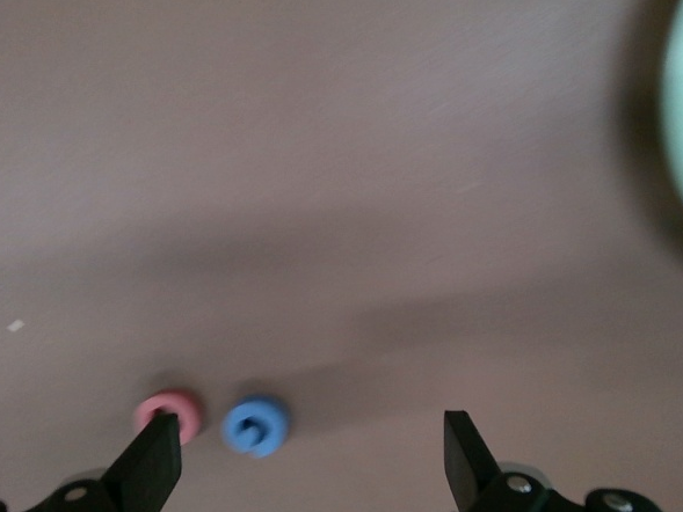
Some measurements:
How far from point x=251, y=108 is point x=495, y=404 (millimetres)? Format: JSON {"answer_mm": 195}
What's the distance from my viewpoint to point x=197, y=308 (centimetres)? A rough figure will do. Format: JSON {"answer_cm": 23}
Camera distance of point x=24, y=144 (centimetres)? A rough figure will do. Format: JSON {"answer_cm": 22}
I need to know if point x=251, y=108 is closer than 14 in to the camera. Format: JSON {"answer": true}
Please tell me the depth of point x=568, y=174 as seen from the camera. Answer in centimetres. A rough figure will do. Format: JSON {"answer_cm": 21}
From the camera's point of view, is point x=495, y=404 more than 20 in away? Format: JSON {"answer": false}
